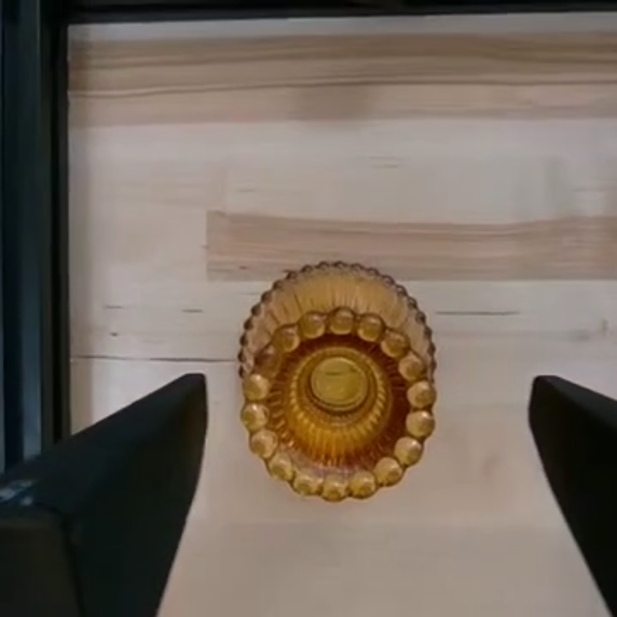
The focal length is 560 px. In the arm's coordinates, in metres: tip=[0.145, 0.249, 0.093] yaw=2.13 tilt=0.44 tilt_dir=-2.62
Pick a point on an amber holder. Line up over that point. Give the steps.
Amber holder: at (336, 343)
Going straight down, the gripper lands at: (368, 408)
Offset right in the image ≈ -0.007 m
Offset up in the image ≈ 0.014 m
Image right, in the arm's axes = (cos(yaw), sin(yaw)) = (cos(2.13), sin(2.13)) = (-0.531, 0.848)
Image up, in the arm's axes = (-sin(yaw), cos(yaw)) = (-0.848, -0.531)
Move = offset right * image right + offset up * image up = -0.007 * (-0.531, 0.848) + 0.014 * (-0.848, -0.531) = (-0.008, -0.013) m
New position = tip + move = (0.145, 0.249) + (-0.008, -0.013) = (0.137, 0.236) m
Length of the move = sqrt((-0.008)^2 + (-0.013)^2) = 0.015 m
Lined up already (within 0.02 m)? 0.015 < 0.02, so yes
